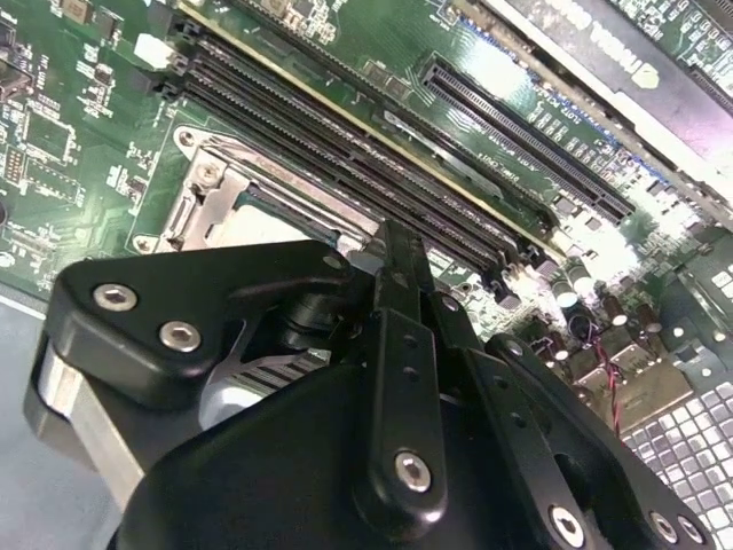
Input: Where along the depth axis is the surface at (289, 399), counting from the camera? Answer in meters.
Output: ~0.074 meters
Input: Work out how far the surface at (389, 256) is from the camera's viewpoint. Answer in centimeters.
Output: ~13.6 centimeters
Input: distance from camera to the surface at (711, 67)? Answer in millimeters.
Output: ~140 millimeters
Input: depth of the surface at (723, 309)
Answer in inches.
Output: ~6.4 inches
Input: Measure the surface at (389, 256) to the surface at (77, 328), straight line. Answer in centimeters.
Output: ~8.7 centimeters
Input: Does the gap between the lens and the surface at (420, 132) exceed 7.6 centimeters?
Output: yep
